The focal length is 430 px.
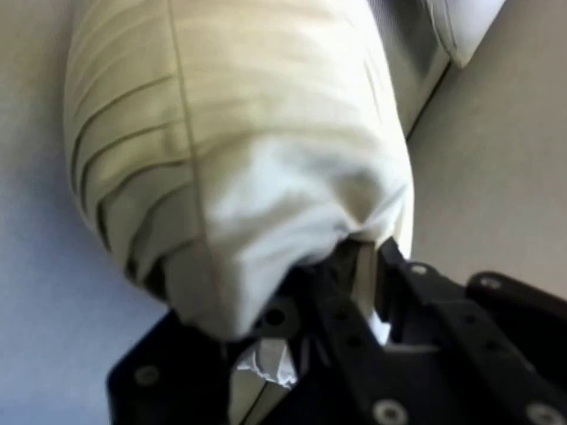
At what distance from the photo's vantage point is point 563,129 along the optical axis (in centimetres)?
54.2

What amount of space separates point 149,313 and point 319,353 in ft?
1.265

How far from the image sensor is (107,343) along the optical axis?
1.403 ft

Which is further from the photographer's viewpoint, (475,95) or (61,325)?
(475,95)

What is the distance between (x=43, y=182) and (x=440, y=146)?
509mm

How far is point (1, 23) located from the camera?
0.316 metres

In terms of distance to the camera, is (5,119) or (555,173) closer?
(5,119)

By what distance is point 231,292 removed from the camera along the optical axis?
158mm

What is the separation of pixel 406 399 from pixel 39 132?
1.189 ft

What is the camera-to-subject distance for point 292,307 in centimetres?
11.7

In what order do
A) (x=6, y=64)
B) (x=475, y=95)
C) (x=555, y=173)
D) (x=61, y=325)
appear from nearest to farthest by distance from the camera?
(x=6, y=64) → (x=61, y=325) → (x=555, y=173) → (x=475, y=95)

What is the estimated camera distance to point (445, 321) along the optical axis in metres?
0.097

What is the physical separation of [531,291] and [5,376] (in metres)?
0.430

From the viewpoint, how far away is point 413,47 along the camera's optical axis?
593 mm

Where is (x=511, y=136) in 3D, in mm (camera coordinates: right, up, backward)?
(296, 99, -572)

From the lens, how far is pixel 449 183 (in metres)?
0.593

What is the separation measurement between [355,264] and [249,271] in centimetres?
4.5

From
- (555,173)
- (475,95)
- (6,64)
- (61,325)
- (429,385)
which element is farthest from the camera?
(475,95)

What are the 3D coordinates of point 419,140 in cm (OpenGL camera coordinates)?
(20.2, 10.7, -65.1)

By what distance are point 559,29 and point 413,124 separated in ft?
0.741

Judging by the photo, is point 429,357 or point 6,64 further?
point 6,64

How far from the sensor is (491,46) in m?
0.653

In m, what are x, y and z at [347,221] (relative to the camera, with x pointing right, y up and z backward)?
(0.029, -0.004, -0.198)
